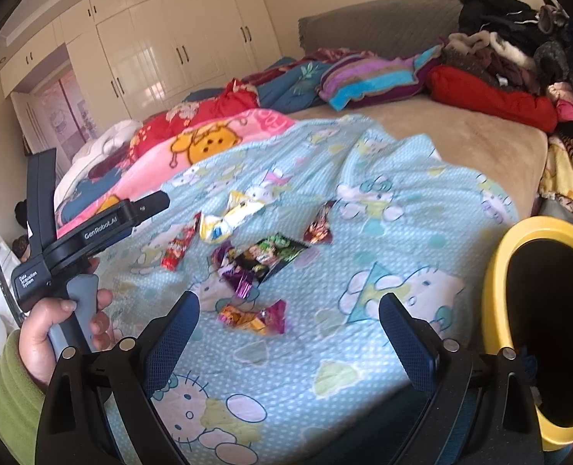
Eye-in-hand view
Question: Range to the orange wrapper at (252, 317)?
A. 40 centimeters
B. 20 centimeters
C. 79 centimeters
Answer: B

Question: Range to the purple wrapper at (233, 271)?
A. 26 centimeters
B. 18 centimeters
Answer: A

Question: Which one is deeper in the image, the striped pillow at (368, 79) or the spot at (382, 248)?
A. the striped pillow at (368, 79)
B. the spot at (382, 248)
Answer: A

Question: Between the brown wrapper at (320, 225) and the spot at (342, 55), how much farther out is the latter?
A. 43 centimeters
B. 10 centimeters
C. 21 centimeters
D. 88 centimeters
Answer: D

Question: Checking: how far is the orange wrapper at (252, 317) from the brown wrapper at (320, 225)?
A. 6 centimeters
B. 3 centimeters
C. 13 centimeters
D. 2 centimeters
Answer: C

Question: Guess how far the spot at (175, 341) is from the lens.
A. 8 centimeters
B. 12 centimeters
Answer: A

